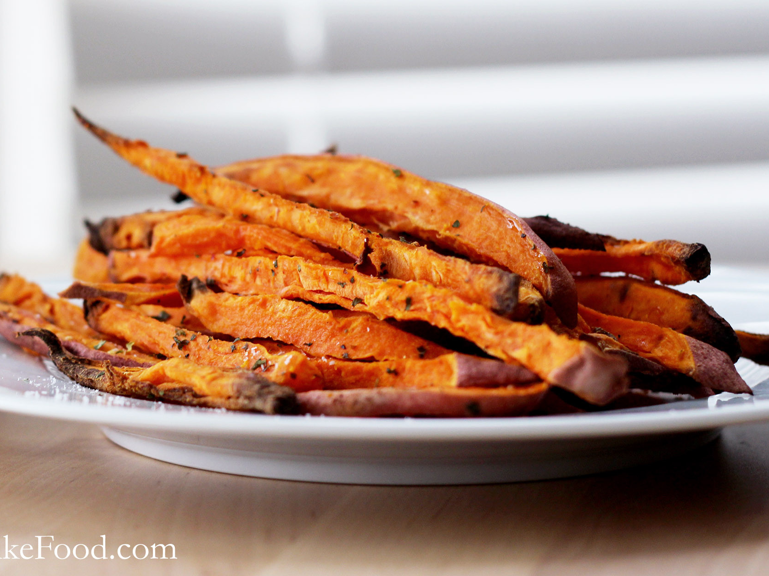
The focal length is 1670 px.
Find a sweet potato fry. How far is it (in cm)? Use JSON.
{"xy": [413, 307], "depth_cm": 36.5}
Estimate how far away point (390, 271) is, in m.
0.385
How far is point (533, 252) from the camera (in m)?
0.377
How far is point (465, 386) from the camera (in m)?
0.354
